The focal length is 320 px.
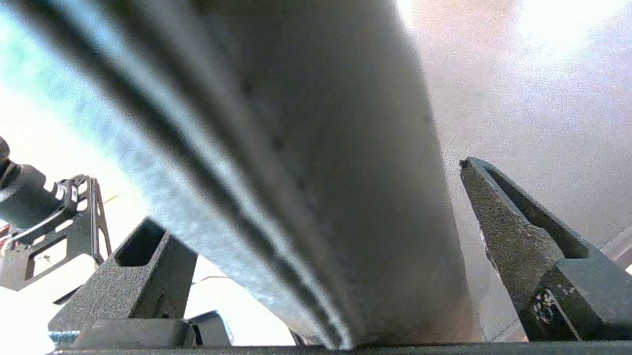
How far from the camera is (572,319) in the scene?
0.07m

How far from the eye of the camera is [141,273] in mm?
70

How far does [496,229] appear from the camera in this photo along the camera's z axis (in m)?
0.09

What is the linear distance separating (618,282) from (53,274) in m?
0.49

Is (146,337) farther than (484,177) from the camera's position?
No

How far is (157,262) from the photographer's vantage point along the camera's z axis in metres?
0.07

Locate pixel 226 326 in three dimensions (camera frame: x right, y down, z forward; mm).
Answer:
(-145, 235, 505)

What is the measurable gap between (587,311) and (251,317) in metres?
0.53

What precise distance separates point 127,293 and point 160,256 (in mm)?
11

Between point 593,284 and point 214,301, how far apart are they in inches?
22.39

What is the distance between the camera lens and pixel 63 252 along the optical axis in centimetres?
39.4

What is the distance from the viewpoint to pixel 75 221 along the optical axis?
0.43 metres

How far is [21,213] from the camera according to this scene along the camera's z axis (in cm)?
40.0

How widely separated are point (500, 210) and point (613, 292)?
0.100 ft

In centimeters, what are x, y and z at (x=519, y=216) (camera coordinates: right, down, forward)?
(5.2, 1.0, 8.2)

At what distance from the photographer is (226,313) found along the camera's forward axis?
0.53m

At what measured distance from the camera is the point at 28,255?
0.39 meters

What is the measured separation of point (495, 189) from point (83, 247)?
1.541 feet

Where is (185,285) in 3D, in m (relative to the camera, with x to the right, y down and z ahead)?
(-0.036, 0.029, 0.086)
